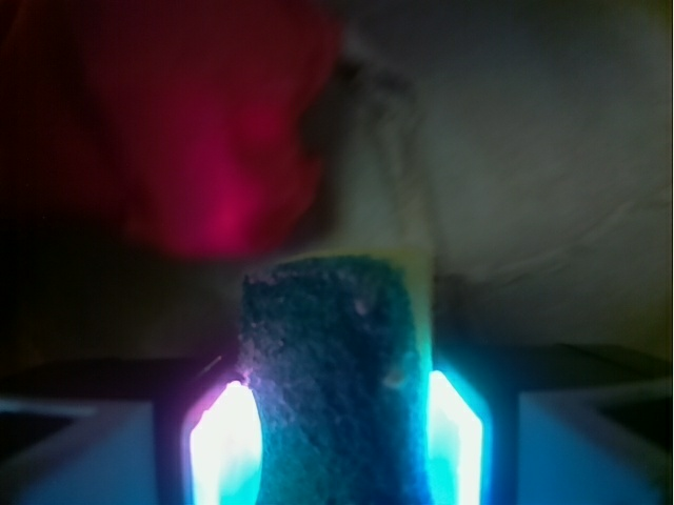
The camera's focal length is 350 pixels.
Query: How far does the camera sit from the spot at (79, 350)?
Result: Around 3.5 in
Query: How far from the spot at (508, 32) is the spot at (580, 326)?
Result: Around 2.6 in
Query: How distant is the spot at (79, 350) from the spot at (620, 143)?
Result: Around 5.4 in
